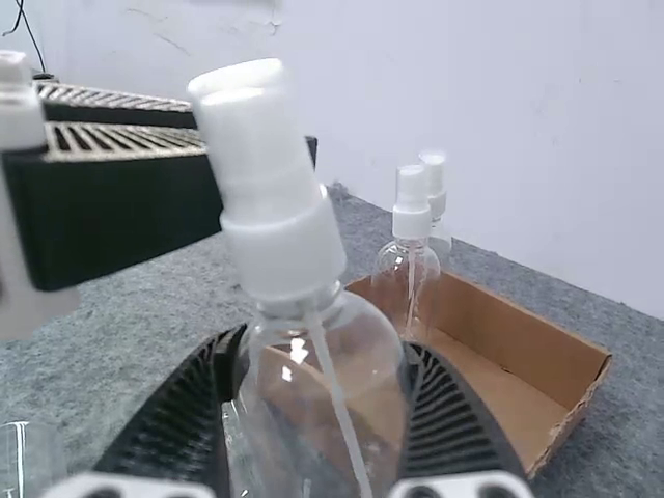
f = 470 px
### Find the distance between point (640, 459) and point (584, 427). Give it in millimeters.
34 millimeters

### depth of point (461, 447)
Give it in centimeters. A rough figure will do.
9 centimeters

